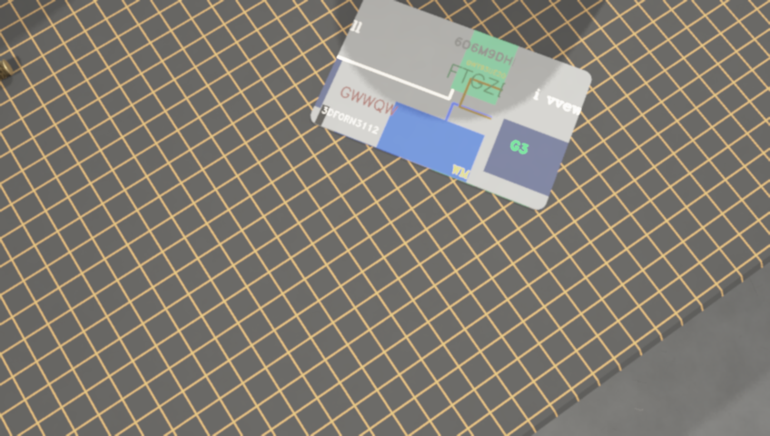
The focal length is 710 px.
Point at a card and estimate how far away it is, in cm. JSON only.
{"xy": [453, 101], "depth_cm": 24.7}
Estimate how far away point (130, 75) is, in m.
0.250
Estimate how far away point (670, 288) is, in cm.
23.2
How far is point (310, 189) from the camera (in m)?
0.240
